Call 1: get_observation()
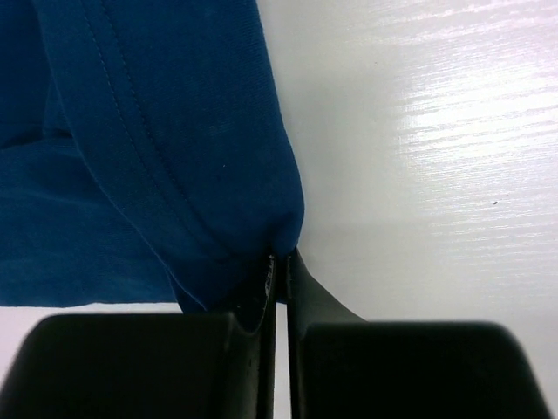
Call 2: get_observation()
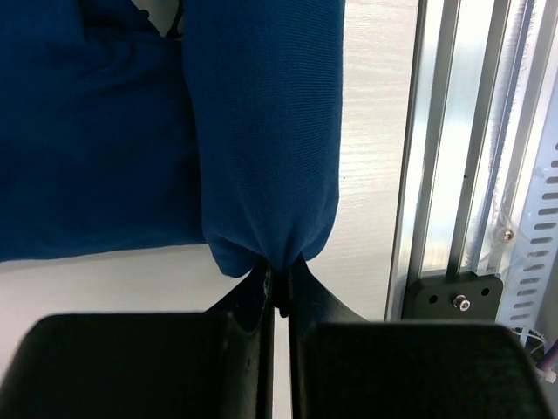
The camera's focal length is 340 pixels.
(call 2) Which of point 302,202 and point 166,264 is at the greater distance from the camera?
point 166,264
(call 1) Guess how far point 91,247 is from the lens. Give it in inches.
6.5 inches
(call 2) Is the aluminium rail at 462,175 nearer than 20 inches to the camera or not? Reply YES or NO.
YES
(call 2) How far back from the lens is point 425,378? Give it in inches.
1.2 inches
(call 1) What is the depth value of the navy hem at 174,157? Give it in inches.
5.2 inches
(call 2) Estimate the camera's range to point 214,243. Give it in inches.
6.3 inches
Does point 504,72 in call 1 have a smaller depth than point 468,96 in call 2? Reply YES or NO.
YES
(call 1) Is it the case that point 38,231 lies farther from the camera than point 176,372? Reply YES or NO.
YES
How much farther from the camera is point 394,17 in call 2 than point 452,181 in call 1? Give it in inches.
1.9 inches
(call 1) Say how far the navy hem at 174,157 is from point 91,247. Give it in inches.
2.8 inches
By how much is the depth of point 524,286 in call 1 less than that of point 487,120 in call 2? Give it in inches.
2.5 inches
